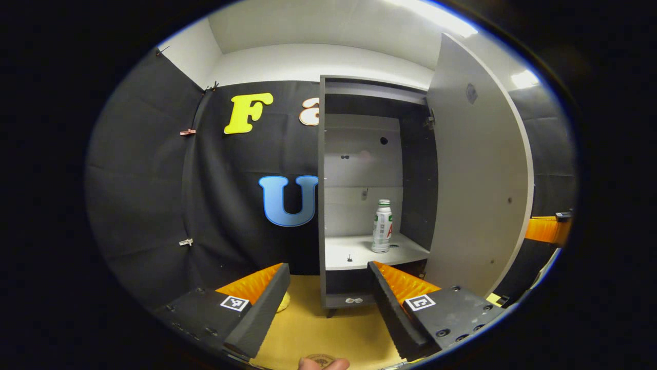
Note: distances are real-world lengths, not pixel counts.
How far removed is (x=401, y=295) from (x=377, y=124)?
0.768 m

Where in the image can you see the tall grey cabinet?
[322,205]

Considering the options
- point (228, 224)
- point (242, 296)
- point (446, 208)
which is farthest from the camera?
point (228, 224)

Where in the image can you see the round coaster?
(321,357)

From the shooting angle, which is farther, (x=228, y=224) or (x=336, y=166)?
(x=228, y=224)

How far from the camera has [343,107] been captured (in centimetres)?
57.1

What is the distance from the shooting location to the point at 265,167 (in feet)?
2.709

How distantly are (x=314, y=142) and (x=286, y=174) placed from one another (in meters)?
0.253

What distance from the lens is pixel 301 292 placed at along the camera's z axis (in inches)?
26.29

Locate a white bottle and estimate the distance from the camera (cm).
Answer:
(381, 226), 50.4 cm

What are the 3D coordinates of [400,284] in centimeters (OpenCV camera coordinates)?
(5.4, 8.1, 9.2)

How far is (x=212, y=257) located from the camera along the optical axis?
74.6 cm

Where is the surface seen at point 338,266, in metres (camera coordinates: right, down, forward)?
(0.031, 0.260, 0.422)

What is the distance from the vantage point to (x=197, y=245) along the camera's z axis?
0.700m

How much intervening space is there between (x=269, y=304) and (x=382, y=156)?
2.373 feet

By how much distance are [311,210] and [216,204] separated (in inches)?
21.59

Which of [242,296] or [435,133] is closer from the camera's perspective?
[242,296]

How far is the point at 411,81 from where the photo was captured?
0.966 meters

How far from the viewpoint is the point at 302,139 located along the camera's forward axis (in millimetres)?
864

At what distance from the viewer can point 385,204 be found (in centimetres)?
51.3
